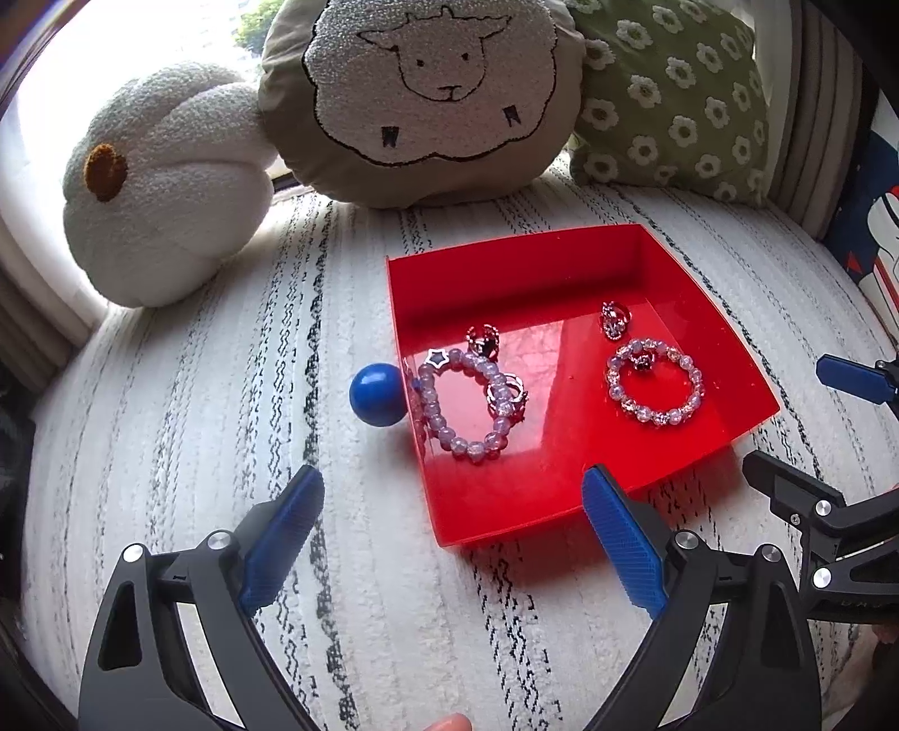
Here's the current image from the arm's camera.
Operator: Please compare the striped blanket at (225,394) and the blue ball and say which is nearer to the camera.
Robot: blue ball
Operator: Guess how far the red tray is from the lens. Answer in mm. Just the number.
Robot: 176
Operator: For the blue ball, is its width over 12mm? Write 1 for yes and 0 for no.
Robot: 1
